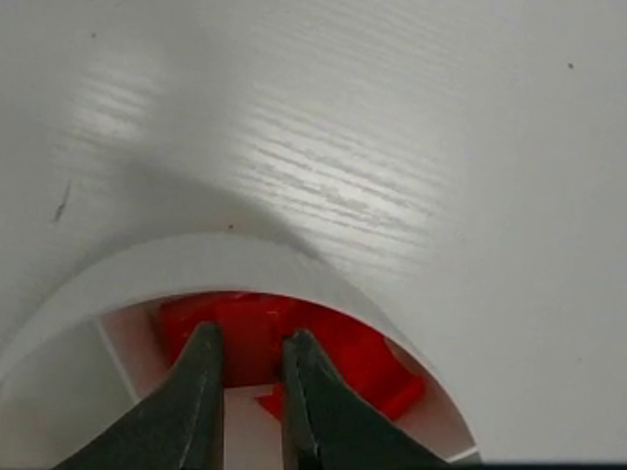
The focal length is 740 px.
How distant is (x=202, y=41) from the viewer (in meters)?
0.249

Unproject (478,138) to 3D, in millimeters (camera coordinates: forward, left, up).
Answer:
(274, -60, 35)

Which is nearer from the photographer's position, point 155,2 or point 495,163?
point 155,2

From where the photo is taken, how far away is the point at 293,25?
0.253 m

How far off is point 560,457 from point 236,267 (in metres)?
0.183

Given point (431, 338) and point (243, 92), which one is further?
point (431, 338)

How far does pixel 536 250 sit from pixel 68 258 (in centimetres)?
17.5

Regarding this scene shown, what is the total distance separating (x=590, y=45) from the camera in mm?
274

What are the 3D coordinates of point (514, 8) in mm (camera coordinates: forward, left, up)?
(266, -71, 81)

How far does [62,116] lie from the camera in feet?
0.805

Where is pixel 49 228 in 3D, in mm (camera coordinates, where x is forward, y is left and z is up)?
(252, 93, 2)

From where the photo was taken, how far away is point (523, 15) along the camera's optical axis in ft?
0.876

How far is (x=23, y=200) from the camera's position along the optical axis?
0.249 m

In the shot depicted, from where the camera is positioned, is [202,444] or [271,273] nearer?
[202,444]

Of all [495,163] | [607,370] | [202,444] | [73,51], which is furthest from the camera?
[607,370]

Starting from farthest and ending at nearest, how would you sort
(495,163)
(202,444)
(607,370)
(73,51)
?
(607,370), (495,163), (73,51), (202,444)

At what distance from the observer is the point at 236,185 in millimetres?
261

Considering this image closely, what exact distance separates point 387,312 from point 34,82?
15.1 cm

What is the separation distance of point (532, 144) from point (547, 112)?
0.013 meters

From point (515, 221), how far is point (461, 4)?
0.083 m

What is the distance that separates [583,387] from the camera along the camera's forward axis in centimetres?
30.3

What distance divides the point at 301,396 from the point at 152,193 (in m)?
0.169

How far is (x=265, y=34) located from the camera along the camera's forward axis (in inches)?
9.93
